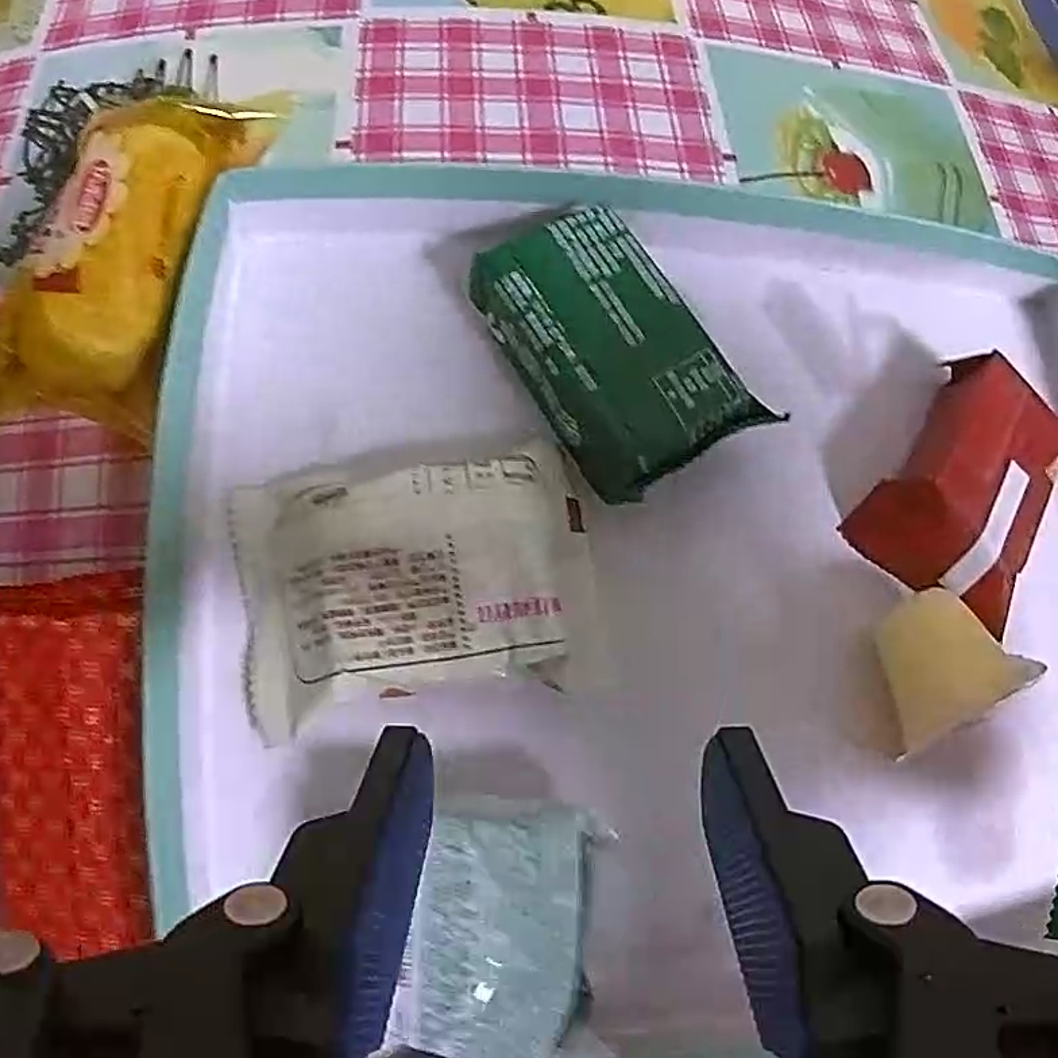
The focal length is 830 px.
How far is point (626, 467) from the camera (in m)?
0.201
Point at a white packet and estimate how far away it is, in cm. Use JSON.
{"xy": [416, 585], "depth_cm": 18.7}
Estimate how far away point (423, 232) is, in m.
0.227
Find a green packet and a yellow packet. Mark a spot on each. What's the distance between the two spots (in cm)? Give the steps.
Green packet: pixel (618, 355), depth ~ 20.3 cm
Yellow packet: pixel (105, 274), depth ~ 17.1 cm
Offset in the image plane ~ 12.5 cm
Depth offset = 20.3 - 17.1 = 3.2 cm
Straight-line distance = sqrt(offset in the image plane**2 + depth offset**2) = sqrt(12.5**2 + 3.2**2) = 12.9 cm
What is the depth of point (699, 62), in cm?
27.1
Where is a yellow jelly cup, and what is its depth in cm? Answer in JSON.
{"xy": [949, 679], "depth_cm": 19.6}
